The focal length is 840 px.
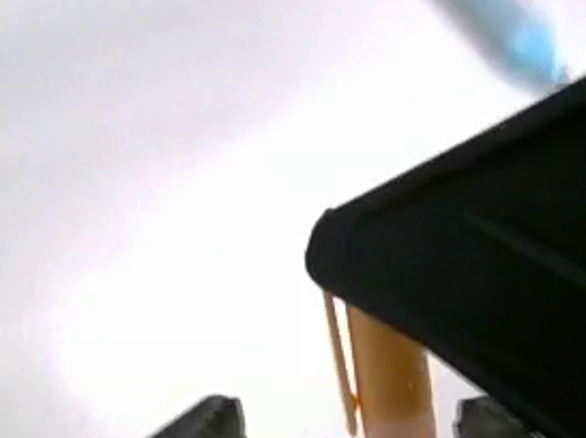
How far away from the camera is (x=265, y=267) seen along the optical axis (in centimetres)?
29.4

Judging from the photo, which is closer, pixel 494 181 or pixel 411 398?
pixel 494 181

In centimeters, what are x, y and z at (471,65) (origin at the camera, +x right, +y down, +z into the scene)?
(7.4, -6.3, 35.2)

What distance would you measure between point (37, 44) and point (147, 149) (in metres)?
0.056

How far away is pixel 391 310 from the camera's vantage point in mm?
139

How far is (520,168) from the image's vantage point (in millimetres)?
124

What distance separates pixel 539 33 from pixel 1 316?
23.6cm

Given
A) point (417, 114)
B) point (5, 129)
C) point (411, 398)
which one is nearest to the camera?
point (411, 398)

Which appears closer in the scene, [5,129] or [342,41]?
[5,129]

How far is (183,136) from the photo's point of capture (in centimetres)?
31.2

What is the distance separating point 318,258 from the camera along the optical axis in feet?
0.487

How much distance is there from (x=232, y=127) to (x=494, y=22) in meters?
0.120

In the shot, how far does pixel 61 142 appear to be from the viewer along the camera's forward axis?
0.993ft

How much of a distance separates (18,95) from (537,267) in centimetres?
23.3

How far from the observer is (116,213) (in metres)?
0.294

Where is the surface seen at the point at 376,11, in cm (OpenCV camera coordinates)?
(3.5, -8.4, 35.6)

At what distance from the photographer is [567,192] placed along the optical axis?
119 millimetres

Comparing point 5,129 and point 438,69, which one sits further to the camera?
point 438,69

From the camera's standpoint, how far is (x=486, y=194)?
0.128 m

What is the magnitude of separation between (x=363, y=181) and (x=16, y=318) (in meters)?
0.130

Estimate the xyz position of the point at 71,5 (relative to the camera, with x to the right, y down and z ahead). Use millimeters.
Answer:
(-80, -78, 330)

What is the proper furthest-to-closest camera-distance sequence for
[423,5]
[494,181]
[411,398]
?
[423,5] > [411,398] > [494,181]

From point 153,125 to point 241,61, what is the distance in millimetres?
45
